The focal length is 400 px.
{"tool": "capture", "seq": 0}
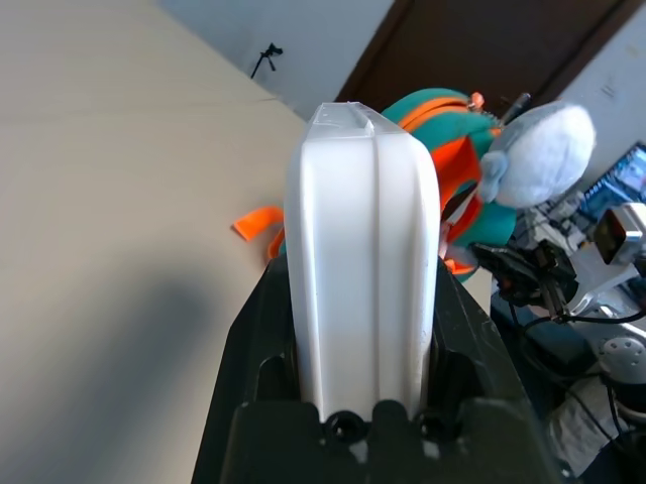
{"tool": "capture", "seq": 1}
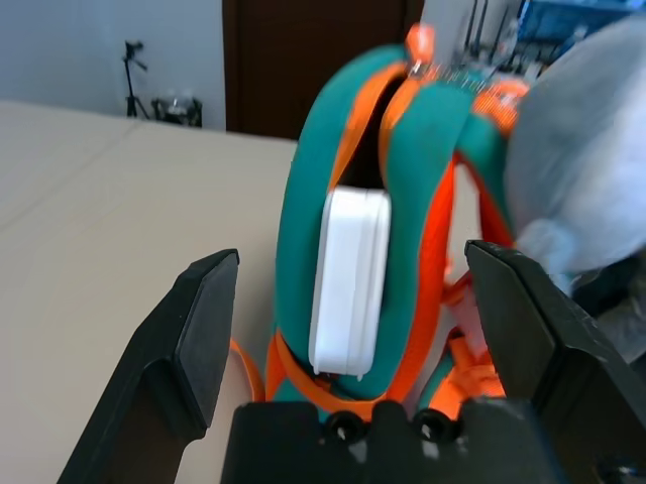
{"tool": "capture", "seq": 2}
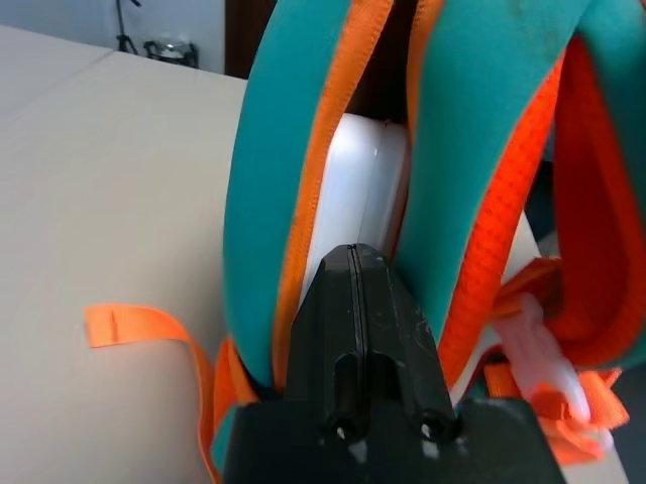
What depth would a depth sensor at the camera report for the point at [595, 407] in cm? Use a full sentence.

In camera coordinates, the point at [595, 407] has a depth of 14.1 cm.

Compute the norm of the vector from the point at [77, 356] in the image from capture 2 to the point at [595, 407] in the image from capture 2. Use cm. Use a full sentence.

Taking depth into account, the point at [77, 356] in the image from capture 2 and the point at [595, 407] in the image from capture 2 are 27.7 cm apart.

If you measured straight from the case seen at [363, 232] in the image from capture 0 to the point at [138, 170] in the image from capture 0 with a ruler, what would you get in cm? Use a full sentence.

In the real scene, the case seen at [363, 232] in the image from capture 0 and the point at [138, 170] in the image from capture 0 are separated by 43.6 cm, point to point.

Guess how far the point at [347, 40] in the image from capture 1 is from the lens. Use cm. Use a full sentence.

Relative to the camera, the point at [347, 40] in the image from capture 1 sits at a depth of 203.6 cm.

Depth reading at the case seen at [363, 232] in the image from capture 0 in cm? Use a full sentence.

The case seen at [363, 232] in the image from capture 0 appears at a camera distance of 7.9 cm.

